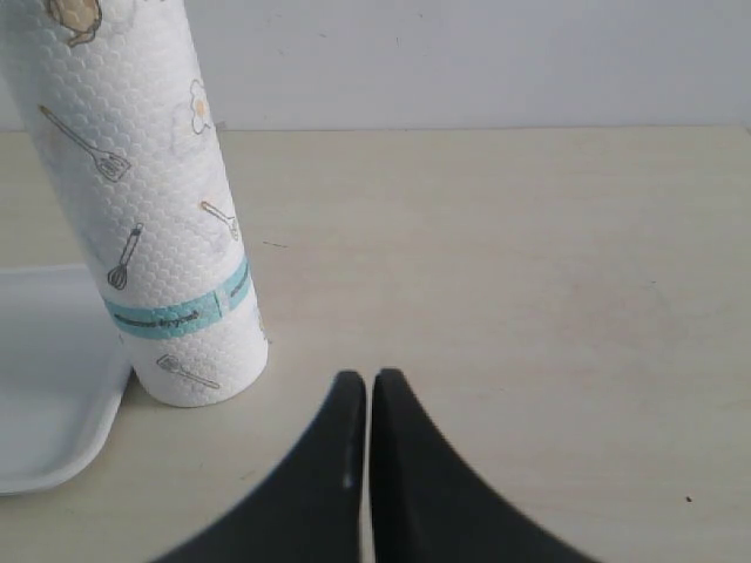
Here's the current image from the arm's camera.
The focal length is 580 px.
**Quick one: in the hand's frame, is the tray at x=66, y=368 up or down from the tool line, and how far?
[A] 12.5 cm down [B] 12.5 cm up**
A

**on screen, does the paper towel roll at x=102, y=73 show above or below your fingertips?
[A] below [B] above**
B

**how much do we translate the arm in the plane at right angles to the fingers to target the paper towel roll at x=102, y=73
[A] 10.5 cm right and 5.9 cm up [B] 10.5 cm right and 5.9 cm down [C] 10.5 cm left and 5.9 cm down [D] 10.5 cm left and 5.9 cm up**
D

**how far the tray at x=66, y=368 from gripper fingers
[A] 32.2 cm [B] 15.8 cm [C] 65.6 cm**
A

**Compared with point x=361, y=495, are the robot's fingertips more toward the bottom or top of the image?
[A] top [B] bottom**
A

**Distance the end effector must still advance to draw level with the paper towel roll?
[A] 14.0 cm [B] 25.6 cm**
A

